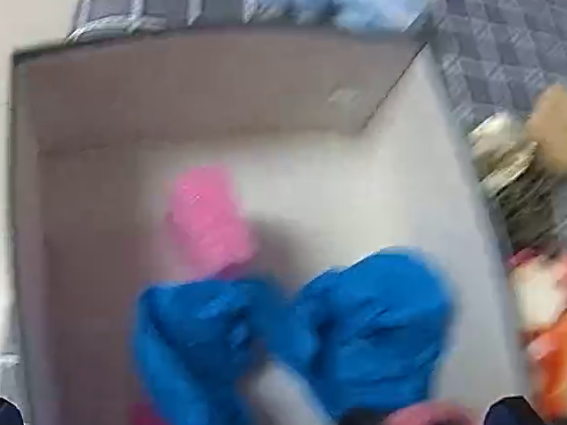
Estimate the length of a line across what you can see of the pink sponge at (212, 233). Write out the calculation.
Real size ≈ 4.8 cm
Edges: (188, 171), (229, 276)
Size in pixels = √((229 − 188)² + (276 − 171)²) = 113 px
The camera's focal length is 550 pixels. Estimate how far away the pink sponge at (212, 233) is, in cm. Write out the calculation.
Distance = focal length × real size / size in pixels = 550 × 4.8 / 113 = 23.4 cm
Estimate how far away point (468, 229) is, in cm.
24.2
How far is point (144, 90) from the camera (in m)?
0.259
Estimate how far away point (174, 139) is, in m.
0.307
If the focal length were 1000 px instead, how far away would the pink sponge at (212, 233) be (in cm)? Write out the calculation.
Distance = focal length × real size / size in pixels = 1000 × 4.8 / 113 = 42.5 cm
